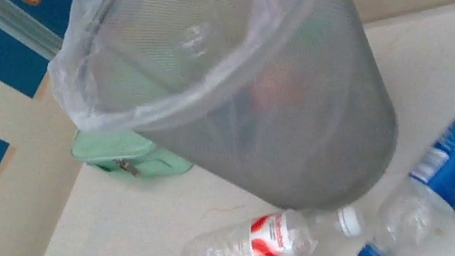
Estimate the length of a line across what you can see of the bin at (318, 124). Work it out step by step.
True size: about 30.3 cm
Edges: (50, 63), (376, 63)
Size in the image = 376 - 50 = 326 px
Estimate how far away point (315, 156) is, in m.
0.34
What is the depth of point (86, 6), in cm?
37.9
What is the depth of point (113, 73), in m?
0.38
